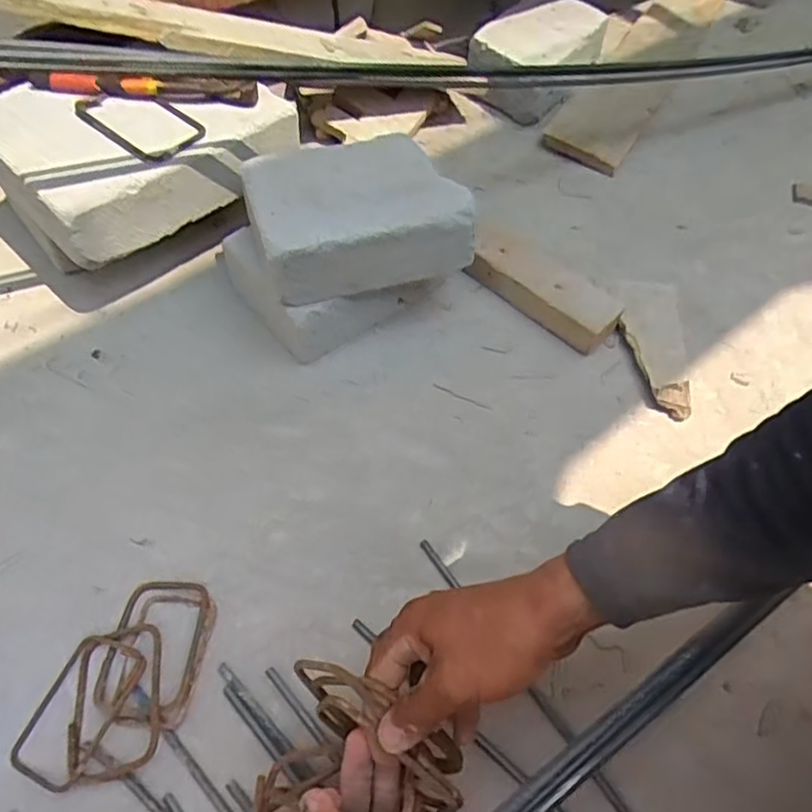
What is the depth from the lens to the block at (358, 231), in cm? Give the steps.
Edges: (255, 237), (470, 192)
Physical span across the line of sight ≈ 21.3 cm
Span in pixels = sqrt((470 - 255)^2 + (237 - 192)^2) = 220 px
Focal length ≈ 670 px
Depth = focal length * physical span / span in pixels = 670 * 21.3 / 220 = 64.9 cm
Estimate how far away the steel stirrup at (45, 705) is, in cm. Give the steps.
Edges: (116, 632), (50, 792)
Physical span across the line of sight ≈ 12.6 cm
Span in pixels = sqrt((116 - 50)^2 + (792 - 632)^2) = 173 px
Depth = focal length * physical span / span in pixels = 670 * 12.6 / 173 = 48.8 cm
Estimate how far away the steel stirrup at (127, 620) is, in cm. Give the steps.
Edges: (206, 587), (162, 721)
Physical span across the line of sight ≈ 11.0 cm
Span in pixels = sqrt((206 - 162)^2 + (721 - 587)^2) = 141 px
Depth = focal length * physical span / span in pixels = 670 * 11.0 / 141 = 52.3 cm
